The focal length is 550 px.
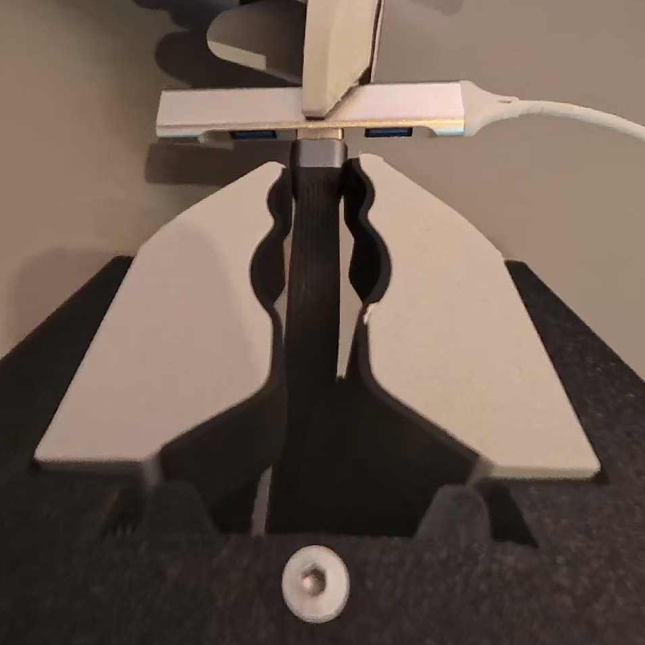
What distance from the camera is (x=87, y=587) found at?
0.055 m

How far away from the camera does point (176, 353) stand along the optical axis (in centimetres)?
7.8

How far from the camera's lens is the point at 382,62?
252 millimetres

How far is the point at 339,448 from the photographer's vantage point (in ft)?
0.395

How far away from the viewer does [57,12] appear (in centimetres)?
20.1

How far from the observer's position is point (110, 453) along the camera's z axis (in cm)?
6.8
